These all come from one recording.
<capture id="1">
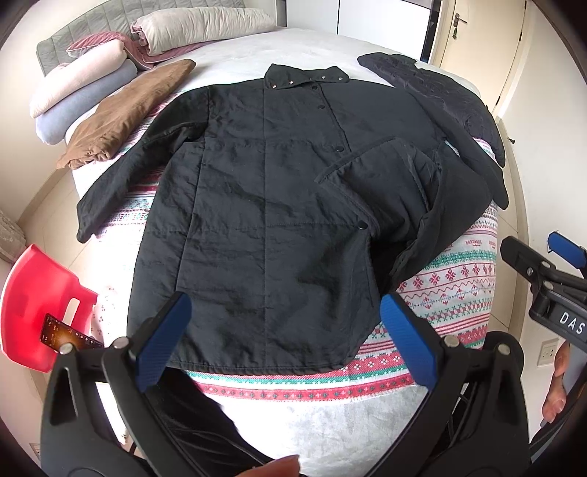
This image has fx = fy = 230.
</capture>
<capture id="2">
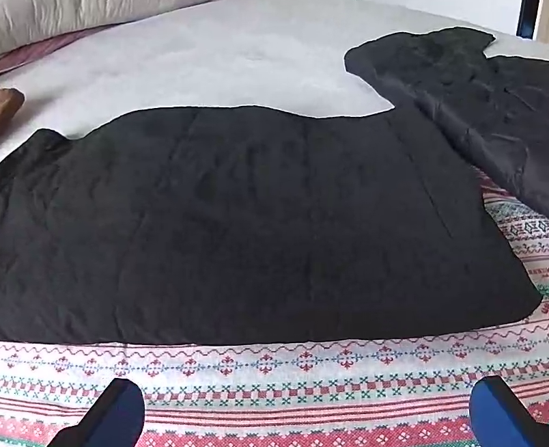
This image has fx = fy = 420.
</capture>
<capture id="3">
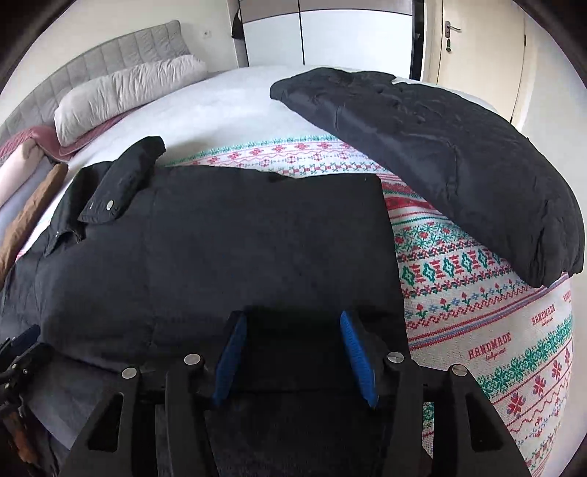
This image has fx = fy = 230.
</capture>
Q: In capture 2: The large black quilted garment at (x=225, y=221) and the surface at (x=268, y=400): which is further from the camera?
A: the large black quilted garment at (x=225, y=221)
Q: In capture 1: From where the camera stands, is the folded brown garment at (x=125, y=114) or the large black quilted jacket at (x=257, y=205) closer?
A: the large black quilted jacket
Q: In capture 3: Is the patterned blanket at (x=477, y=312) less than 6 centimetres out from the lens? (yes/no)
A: no
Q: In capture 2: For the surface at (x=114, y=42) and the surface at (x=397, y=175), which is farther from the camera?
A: the surface at (x=114, y=42)
